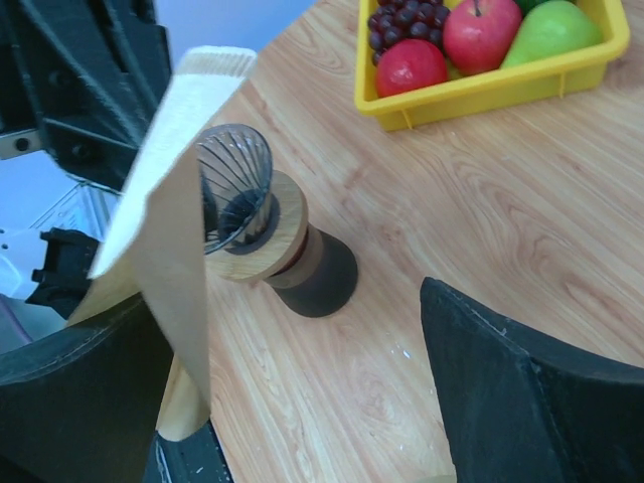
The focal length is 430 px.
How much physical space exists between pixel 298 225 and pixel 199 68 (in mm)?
239

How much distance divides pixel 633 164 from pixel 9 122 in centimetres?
45.8

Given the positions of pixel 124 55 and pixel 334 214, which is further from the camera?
pixel 334 214

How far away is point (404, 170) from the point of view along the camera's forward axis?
0.48 meters

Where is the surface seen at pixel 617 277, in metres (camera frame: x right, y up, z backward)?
(0.240, -0.029, -0.360)

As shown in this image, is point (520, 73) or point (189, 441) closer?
point (520, 73)

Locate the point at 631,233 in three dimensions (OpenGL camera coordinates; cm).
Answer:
(25.7, 0.6, -36.8)

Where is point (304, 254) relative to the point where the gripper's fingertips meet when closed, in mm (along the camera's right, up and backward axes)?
(-2, 6, -221)

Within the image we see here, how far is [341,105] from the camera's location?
1.851 ft

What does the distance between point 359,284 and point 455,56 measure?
25.9 cm

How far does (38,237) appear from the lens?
1.430 feet

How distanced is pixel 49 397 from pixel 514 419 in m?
0.09

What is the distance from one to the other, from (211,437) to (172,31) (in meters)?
0.57

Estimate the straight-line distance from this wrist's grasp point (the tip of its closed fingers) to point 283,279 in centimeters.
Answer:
23.0

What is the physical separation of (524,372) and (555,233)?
0.36 meters

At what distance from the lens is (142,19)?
0.15 meters

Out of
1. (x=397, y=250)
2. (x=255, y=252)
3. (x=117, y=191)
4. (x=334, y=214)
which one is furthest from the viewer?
(x=334, y=214)

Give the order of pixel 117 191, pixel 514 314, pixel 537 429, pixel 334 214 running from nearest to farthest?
pixel 537 429
pixel 117 191
pixel 514 314
pixel 334 214

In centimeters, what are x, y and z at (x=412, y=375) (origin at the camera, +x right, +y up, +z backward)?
(8.1, -12.1, -39.3)

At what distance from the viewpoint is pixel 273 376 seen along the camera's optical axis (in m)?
0.45

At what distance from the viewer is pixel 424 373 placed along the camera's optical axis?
389 millimetres

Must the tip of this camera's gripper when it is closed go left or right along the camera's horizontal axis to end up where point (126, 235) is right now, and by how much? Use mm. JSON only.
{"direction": "left", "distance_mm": 27}

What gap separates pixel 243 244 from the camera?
33.9 cm

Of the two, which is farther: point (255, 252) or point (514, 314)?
point (514, 314)

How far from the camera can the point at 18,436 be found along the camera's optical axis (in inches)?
2.51

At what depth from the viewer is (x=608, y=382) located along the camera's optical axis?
0.06m

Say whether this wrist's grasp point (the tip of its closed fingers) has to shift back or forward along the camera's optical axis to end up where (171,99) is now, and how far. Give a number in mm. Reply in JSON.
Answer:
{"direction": "back", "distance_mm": 52}
